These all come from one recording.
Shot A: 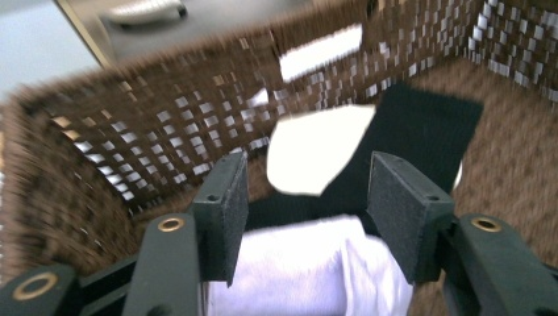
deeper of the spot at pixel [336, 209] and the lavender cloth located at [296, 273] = spot at pixel [336, 209]
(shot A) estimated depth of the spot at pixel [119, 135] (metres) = 0.180
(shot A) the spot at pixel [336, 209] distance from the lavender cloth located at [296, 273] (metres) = 0.070
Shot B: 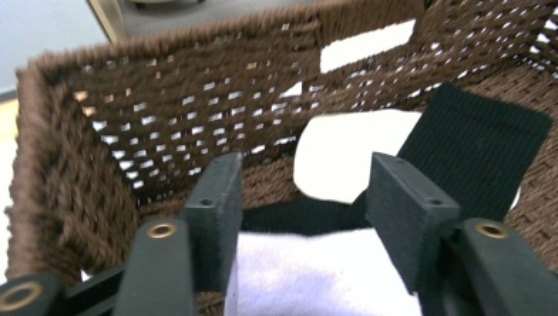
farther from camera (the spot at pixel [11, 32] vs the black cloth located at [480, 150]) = spot at pixel [11, 32]
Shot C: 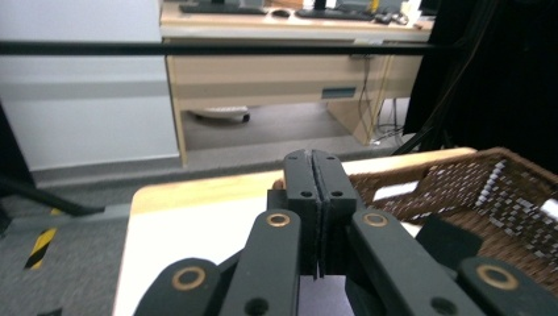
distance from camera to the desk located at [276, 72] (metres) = 1.483
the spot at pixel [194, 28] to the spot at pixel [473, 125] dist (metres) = 1.498
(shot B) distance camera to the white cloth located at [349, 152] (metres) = 0.215
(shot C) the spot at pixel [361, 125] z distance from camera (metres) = 1.881
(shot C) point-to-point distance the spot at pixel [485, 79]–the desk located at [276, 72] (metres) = 1.060
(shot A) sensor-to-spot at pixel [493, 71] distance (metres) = 0.289
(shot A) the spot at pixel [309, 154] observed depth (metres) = 0.221
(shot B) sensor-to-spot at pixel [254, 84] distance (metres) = 0.192
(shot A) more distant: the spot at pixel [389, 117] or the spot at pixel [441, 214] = spot at pixel [389, 117]
